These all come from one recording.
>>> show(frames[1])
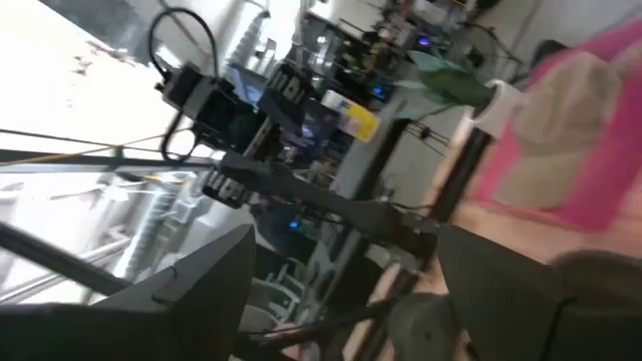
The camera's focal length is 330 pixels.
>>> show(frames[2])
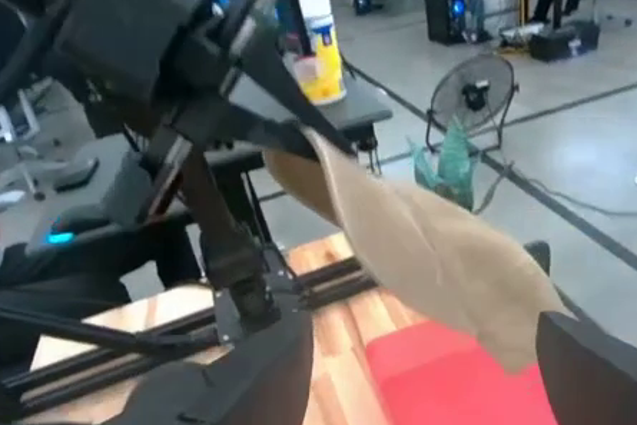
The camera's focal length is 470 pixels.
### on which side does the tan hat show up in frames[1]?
right

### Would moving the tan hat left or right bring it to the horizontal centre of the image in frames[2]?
left

